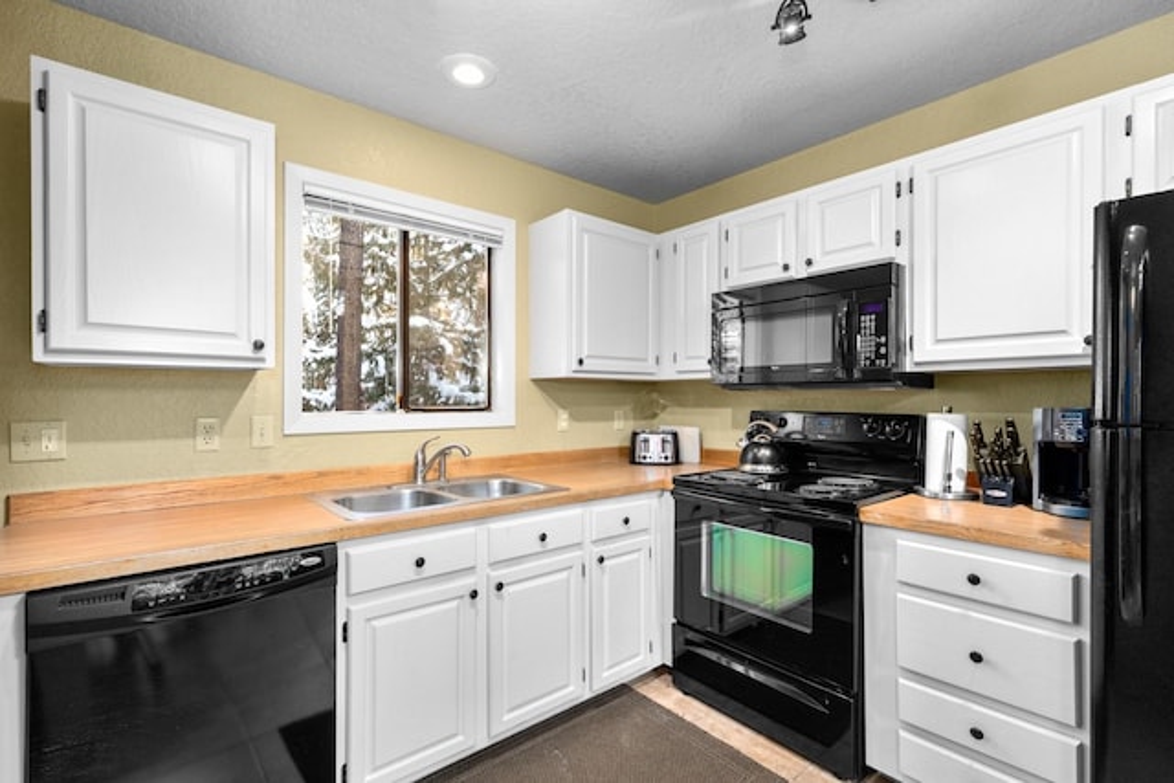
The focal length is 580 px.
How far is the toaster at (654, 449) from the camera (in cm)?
315.8
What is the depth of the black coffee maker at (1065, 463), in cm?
183.1
